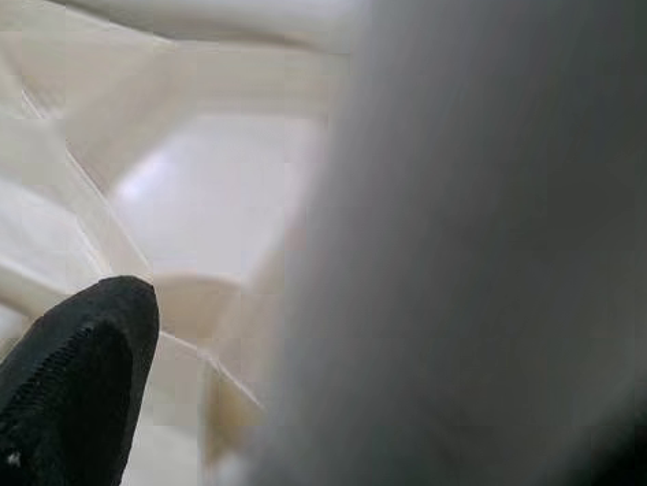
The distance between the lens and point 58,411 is 6.2 centimeters.
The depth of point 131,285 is 9.0 centimeters.
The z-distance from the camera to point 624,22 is 7.1 centimeters.
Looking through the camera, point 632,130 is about 7.3 centimeters away.
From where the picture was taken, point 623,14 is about 7.1 centimeters away.
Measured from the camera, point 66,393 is 6.4 centimeters away.
